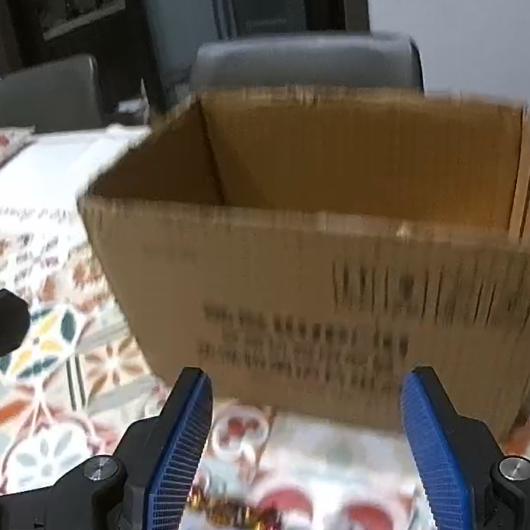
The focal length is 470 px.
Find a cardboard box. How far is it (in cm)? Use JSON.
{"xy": [306, 246], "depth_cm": 18.5}
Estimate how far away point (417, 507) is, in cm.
22.5
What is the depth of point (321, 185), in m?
0.338
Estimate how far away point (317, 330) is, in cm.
21.6
